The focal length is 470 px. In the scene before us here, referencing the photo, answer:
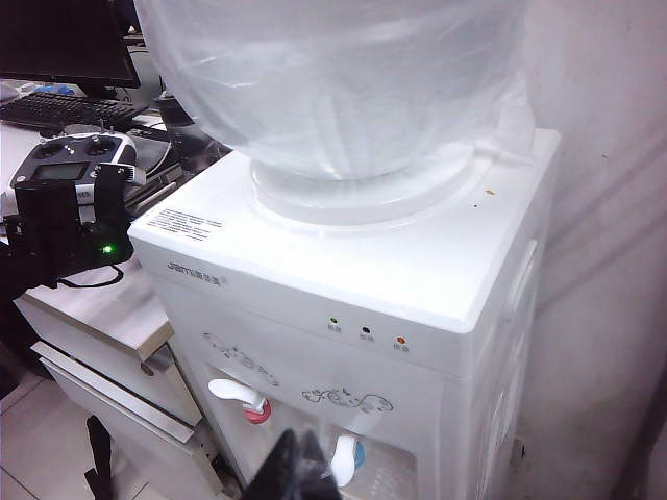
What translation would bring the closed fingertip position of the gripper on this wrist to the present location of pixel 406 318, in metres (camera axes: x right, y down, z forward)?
(0.049, 0.004, 0.187)

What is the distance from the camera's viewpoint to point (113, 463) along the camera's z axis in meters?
1.305

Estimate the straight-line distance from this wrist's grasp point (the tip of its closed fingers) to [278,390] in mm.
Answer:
332

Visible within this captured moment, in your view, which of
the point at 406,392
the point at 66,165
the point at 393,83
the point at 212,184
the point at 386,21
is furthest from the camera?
the point at 66,165

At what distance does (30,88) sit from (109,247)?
1008mm

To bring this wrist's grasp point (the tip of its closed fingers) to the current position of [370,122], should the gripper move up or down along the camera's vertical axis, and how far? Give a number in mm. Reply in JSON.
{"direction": "up", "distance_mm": 113}

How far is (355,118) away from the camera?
282mm

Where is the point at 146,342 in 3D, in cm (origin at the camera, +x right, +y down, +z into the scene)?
(-23.8, 11.6, 58.7)

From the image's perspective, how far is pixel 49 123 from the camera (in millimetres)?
1020

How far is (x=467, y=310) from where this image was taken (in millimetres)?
275

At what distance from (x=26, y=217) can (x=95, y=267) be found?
9.0 centimetres

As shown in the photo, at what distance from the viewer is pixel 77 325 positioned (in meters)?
0.651

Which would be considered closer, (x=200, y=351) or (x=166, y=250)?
(x=166, y=250)

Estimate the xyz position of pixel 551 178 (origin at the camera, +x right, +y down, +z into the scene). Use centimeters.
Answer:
(19.9, -6.5, 44.6)

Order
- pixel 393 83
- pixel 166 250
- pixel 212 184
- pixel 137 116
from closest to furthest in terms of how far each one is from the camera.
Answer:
pixel 393 83
pixel 166 250
pixel 212 184
pixel 137 116

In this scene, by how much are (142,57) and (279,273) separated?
0.978 meters

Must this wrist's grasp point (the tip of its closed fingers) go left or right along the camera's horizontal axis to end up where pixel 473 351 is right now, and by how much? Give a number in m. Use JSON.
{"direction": "right", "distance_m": 0.089}

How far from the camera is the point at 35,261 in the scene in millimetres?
516

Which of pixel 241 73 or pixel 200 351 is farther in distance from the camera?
pixel 200 351

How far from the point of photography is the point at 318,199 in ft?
1.176

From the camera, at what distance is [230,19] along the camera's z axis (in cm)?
25.0

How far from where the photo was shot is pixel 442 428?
33.2 cm

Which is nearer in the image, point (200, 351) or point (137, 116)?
point (200, 351)

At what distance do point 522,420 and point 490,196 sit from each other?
53.6 centimetres

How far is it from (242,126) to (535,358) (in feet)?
1.818

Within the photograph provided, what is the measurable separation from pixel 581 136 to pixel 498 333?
236mm

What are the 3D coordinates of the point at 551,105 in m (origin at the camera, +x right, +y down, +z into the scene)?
(0.207, -0.140, 0.465)
